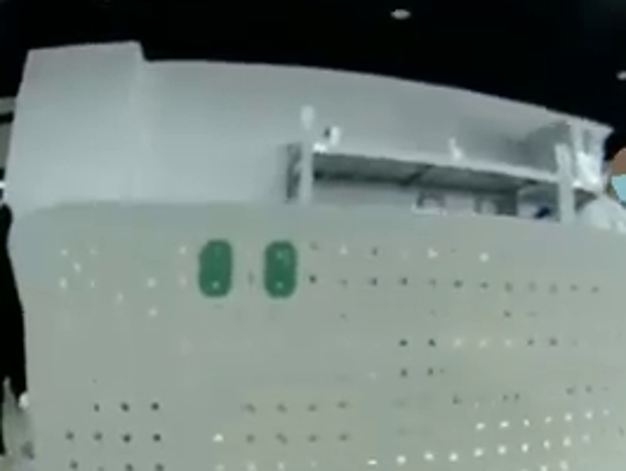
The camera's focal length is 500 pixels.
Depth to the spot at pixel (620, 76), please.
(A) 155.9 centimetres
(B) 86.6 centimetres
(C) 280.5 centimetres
(C) 280.5 centimetres
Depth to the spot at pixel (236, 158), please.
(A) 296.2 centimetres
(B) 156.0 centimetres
(A) 296.2 centimetres
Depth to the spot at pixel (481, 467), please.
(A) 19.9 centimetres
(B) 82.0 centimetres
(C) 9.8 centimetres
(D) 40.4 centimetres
(D) 40.4 centimetres
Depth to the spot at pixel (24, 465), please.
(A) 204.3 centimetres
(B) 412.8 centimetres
(A) 204.3 centimetres
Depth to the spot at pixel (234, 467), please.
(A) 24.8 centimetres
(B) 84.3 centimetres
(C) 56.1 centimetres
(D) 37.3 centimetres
(D) 37.3 centimetres
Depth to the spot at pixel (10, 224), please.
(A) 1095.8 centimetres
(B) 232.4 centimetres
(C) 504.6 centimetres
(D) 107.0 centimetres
(B) 232.4 centimetres
